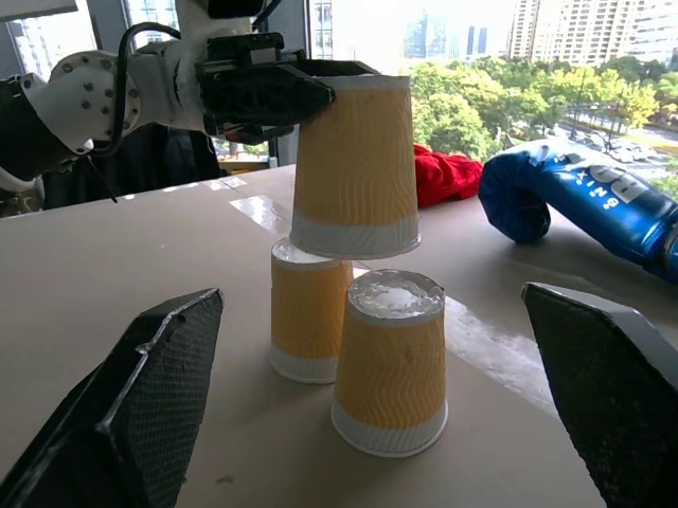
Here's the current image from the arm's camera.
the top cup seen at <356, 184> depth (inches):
8.8
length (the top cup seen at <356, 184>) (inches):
3.7
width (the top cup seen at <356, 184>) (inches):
2.6
